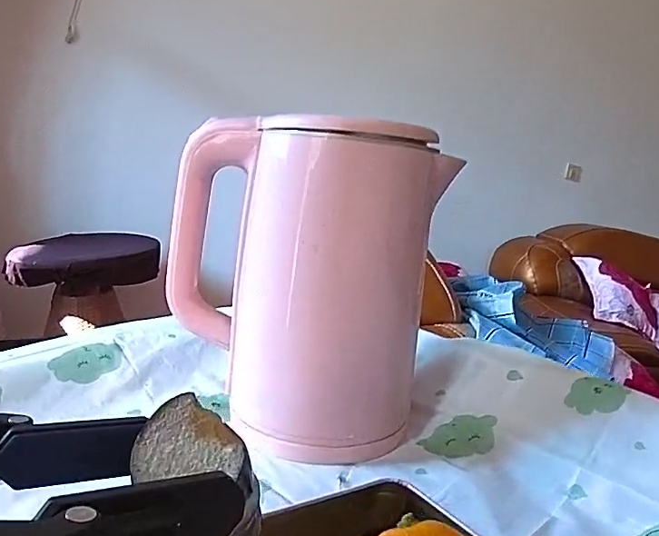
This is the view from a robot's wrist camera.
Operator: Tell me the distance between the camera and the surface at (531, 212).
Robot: 9.0 ft
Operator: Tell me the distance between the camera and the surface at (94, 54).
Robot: 7.0 ft
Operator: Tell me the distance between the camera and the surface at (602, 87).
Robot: 8.8 ft
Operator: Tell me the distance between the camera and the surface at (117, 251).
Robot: 6.4 ft
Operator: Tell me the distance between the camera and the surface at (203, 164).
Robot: 1.3 ft
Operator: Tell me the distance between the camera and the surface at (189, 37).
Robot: 7.3 ft
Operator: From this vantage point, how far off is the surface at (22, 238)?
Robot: 7.3 ft
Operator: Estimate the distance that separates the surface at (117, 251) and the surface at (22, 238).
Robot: 2.2 ft
